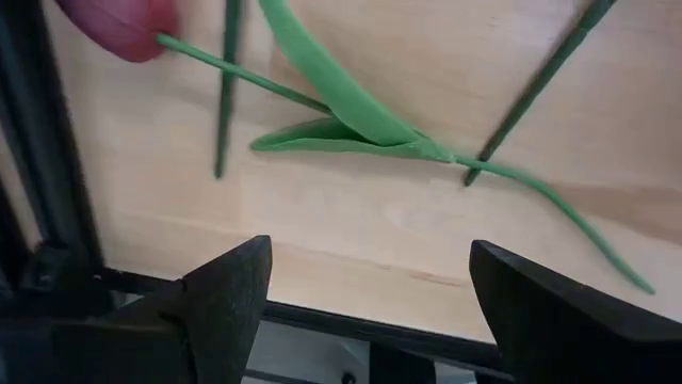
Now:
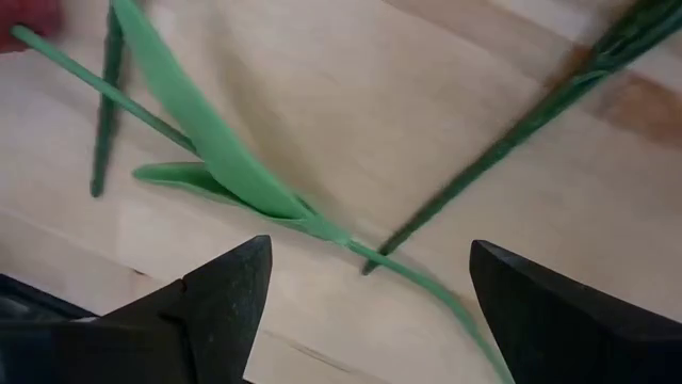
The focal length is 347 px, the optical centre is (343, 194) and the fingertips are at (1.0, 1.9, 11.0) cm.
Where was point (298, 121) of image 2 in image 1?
[383, 60]
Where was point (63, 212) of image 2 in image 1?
[193, 201]
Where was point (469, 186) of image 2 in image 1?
[553, 77]
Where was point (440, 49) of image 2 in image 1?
out of view
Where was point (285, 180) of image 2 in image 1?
[394, 111]
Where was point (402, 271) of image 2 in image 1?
[503, 173]
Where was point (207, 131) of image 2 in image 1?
[333, 77]
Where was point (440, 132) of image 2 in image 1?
[513, 34]
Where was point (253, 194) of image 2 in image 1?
[374, 129]
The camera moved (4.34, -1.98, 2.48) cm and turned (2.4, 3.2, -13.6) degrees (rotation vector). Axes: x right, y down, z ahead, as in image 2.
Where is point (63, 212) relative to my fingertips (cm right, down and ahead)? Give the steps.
Match in image 1: (193, 201)
Lens distortion: small
Without the rotation = (193, 201) rotated by (-2.4, -3.2, 13.6) degrees = (171, 177)
Disparity in x = 171 − 63 = 108 px
Pixels from centre = 171 − 343 = -172 px
Depth = (focal length × move right − pixels from centre × move ahead) ÷ disparity = (347 × 4.34 − (-172) × 2.48) ÷ 108 = (1505.98 − (-426.56)) ÷ 108 = 1932.54 ÷ 108 = 17.9 cm
Right of the camera ≈ -14.6 cm
Down from the camera ≈ 0.9 cm
Offset = (right, down, depth) − fingertips = (-14.6, 0.9, 17.9) − (1.0, 1.9, 11.0) = (-15.6, -1.0, 6.9) cm
Between the fingers? no
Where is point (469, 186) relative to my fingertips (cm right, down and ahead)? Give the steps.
Match in image 1: (553, 77)
Lens distortion: small
Without the rotation = (553, 77) rotated by (-2.4, -3.2, 13.6) degrees = (544, 144)
Disparity in x = 544 − 469 = 75 px
Pixels from centre = 544 − 343 = 201 px
Depth = (focal length × move right − pixels from centre × move ahead) ÷ disparity = (347 × 4.34 − 201 × 2.48) ÷ 75 = (1505.98 − 498.48) ÷ 75 = 1007.5 ÷ 75 = 13.4 cm
Right of the camera = (x − centre x) × depth ÷ focal length = (469 − 343) × 13.4 ÷ 347 = 4.9 cm
Down from the camera = (y − centre y) × depth ÷ focal length = (186 − 194) × 13.4 ÷ 347 = -0.3 cm
Offset = (right, down, depth) − fingertips = (4.9, -0.3, 13.4) − (1.0, 1.9, 11.0) = (3.9, -2.2, 2.4) cm
Between the fingers? no
